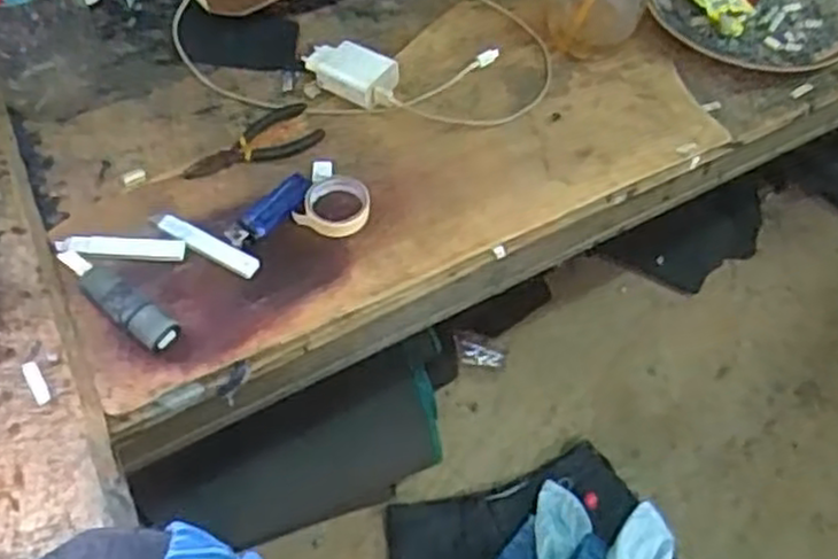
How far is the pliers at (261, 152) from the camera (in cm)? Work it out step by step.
Opposite edges: (181, 173), (324, 135)
Real size parallel to the image plane ≈ 12.3 cm
Apparent size = √((324 - 181)² + (173 - 135)²) = 148 px
Focal length ≈ 820 px
Distance = focal length · real size / apparent size = 820 · 12.3 / 148 = 68.1 cm
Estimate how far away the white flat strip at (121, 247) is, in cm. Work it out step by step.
Opposite edges: (56, 246), (186, 251)
Real size parallel to the image plane ≈ 9.6 cm
Apparent size = √((186 - 56)² + (251 - 246)²) = 130 px
Distance = focal length · real size / apparent size = 820 · 9.6 / 130 = 60.6 cm
